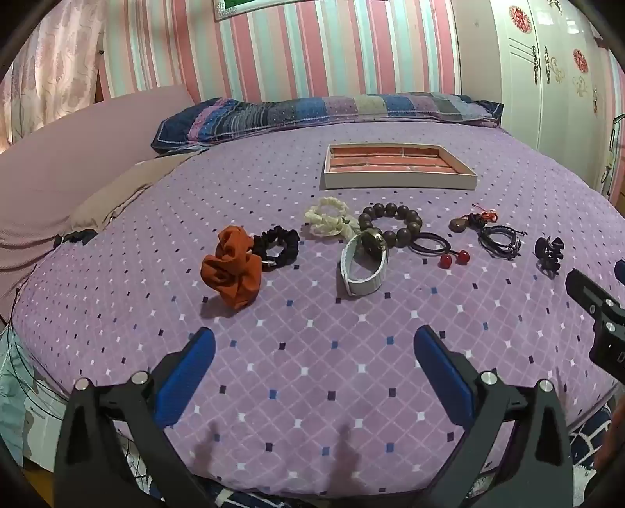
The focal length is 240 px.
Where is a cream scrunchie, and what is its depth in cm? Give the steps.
Pixel: (324, 224)
Endpoints: (312, 233), (348, 210)
Apparent size = sqrt((348 - 312)**2 + (233 - 210)**2) = 43 px
Physical size ~ 6.3 cm
Distance = focal length * physical size / apparent size = 240 * 6.3 / 43 = 35.2 cm
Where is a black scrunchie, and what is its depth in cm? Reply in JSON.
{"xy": [278, 235], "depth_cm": 32.4}
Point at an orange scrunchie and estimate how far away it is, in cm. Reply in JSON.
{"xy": [233, 272], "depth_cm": 23.3}
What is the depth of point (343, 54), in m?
1.336
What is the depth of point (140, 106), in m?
1.037
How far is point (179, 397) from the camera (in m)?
0.068
